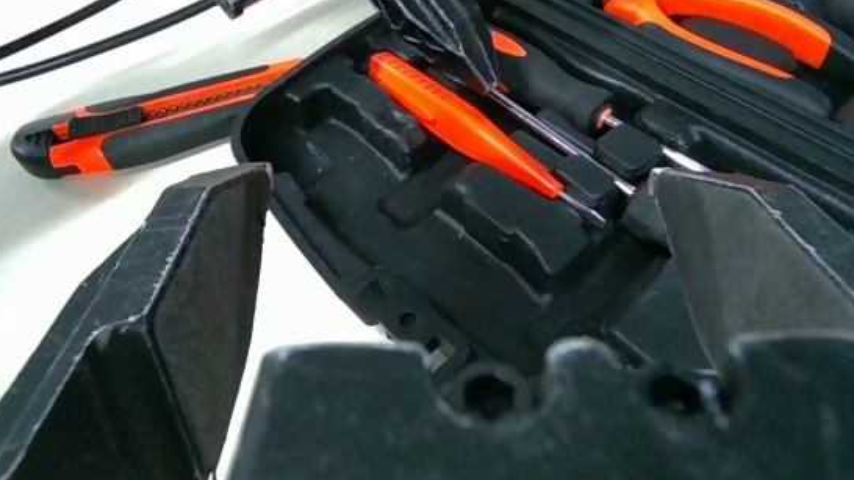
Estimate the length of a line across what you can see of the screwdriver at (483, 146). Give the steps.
Actual size ≈ 1.4 cm
Edge pixels: (474, 159), (497, 129)
Apparent size = √((497 - 474)² + (159 - 129)²) = 38 px
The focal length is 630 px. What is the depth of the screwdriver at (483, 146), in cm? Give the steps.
Distance from the camera = focal length · actual size / apparent size = 630 · 1.4 / 38 = 23.2 cm
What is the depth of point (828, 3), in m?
0.245
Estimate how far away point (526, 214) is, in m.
0.207
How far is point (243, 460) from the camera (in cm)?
4.4
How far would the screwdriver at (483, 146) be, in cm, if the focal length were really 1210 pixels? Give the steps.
Distance from the camera = focal length · actual size / apparent size = 1210 · 1.4 / 38 = 44.6 cm
